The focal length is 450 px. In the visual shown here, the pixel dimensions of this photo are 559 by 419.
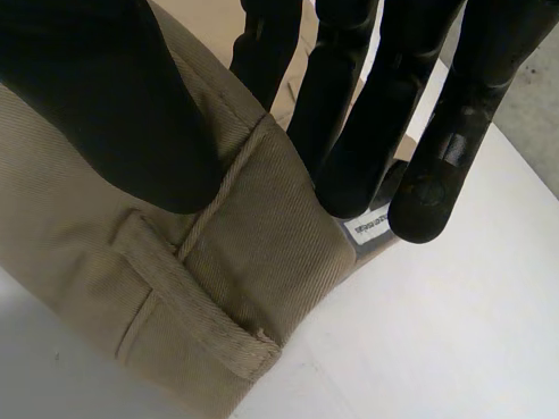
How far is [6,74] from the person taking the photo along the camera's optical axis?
0.214 feet

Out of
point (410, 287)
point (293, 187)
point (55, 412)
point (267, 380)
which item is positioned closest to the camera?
point (293, 187)

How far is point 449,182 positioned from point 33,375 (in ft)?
0.490

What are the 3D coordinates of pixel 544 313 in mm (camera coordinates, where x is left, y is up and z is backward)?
(-237, -94, -393)

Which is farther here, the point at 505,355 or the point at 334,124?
the point at 505,355

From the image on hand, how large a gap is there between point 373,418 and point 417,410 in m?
0.036

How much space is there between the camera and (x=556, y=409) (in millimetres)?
321

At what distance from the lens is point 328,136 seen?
0.137 m

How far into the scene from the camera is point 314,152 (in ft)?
0.447

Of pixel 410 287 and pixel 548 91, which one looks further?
pixel 548 91

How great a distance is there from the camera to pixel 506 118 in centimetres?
63.5

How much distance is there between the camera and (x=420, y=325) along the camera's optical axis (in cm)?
28.3

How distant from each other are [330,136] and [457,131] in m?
0.038

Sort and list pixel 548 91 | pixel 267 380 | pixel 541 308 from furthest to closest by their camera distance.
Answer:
1. pixel 548 91
2. pixel 541 308
3. pixel 267 380

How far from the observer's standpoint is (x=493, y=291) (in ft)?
1.178

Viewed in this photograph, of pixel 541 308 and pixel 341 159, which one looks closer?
pixel 341 159

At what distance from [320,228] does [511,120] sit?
61.7 cm

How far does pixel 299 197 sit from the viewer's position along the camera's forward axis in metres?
0.117

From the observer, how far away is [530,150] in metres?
0.626

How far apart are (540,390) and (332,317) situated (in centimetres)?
19.7

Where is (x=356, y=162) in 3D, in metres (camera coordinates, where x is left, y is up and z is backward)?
(-0.020, 0.012, -0.119)

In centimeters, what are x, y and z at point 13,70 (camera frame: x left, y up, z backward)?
(3.8, 2.0, -6.5)
